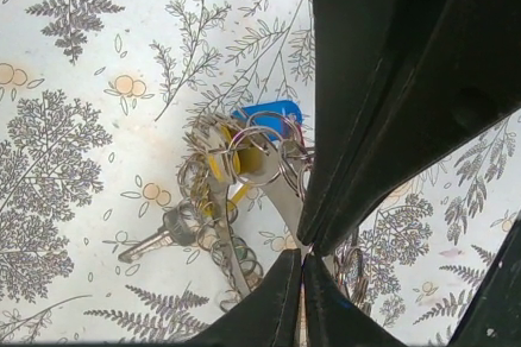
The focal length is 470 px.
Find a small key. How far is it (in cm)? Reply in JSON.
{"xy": [175, 232], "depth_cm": 27.7}
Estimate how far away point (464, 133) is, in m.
0.082
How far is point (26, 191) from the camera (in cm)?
25.4
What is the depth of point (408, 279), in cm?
32.0
